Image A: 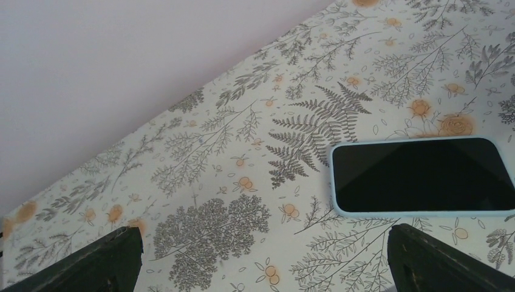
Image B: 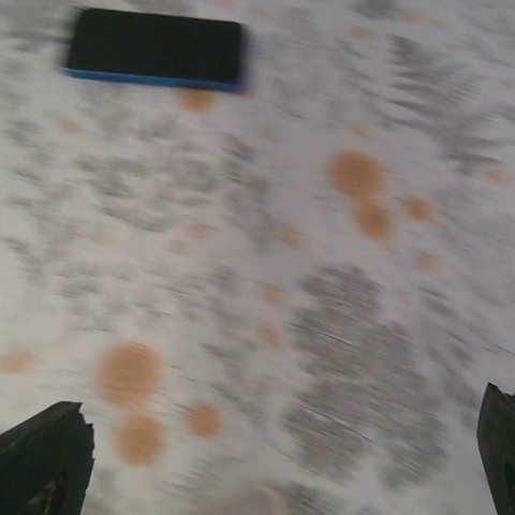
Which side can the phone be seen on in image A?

right

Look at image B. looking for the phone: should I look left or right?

left

